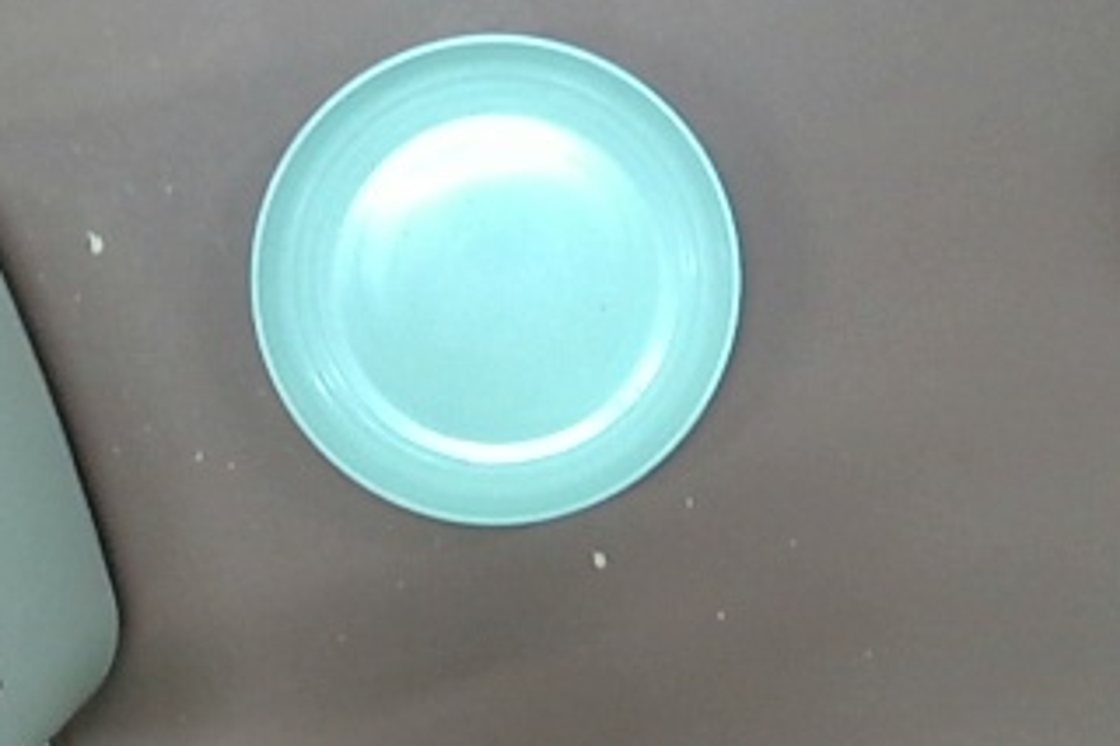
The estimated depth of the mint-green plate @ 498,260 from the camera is 56.9 cm.
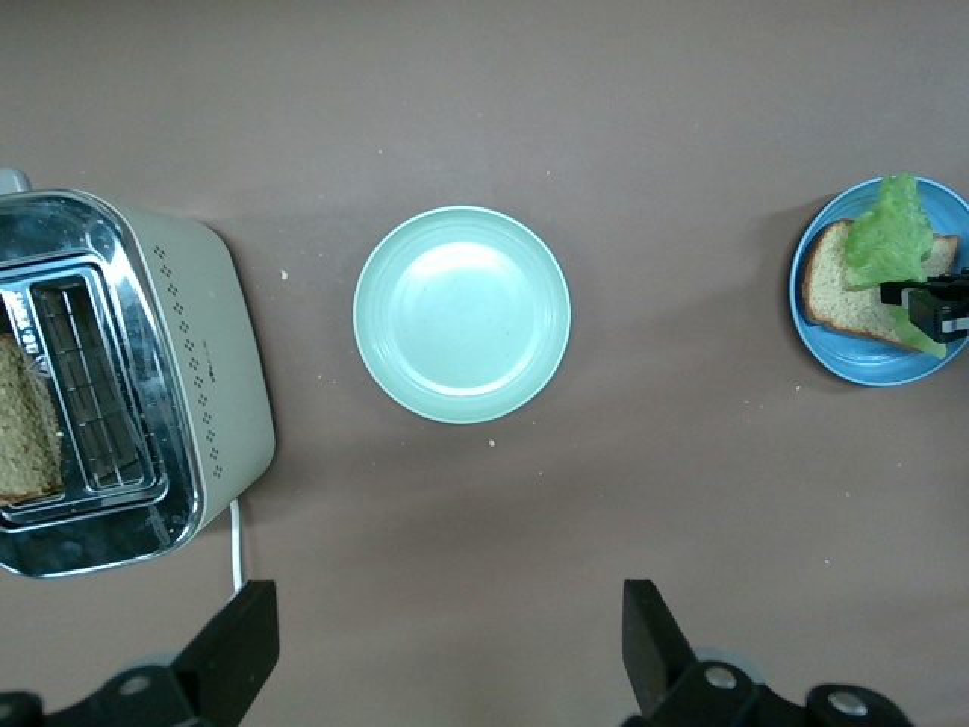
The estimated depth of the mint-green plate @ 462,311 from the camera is 55.5 cm.
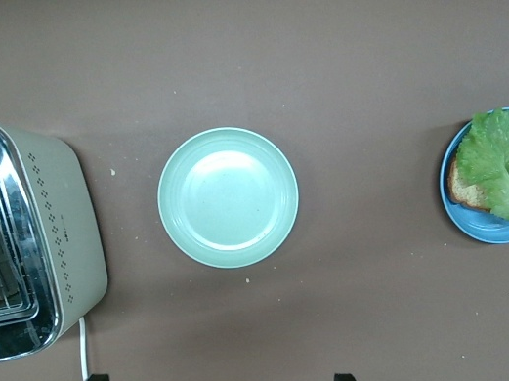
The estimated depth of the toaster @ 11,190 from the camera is 36.8 cm.
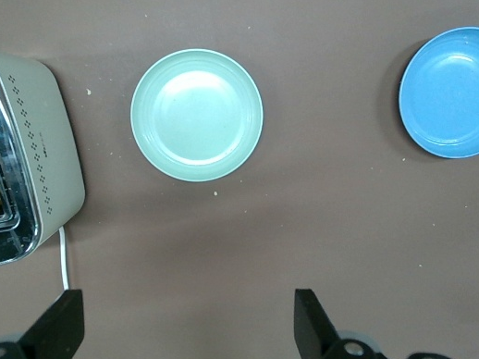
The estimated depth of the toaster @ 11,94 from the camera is 39.6 cm.
